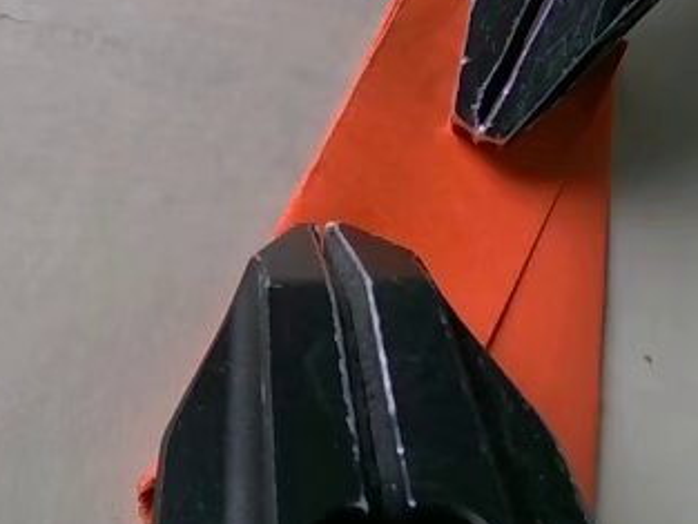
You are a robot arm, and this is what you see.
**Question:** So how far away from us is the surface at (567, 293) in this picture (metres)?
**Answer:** 0.115 metres

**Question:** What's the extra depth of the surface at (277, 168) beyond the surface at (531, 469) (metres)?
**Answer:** 0.046 metres

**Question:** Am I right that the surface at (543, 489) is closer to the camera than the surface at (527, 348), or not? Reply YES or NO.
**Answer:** YES

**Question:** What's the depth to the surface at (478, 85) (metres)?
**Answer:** 0.120 metres

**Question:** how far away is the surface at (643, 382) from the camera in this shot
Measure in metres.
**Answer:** 0.115 metres

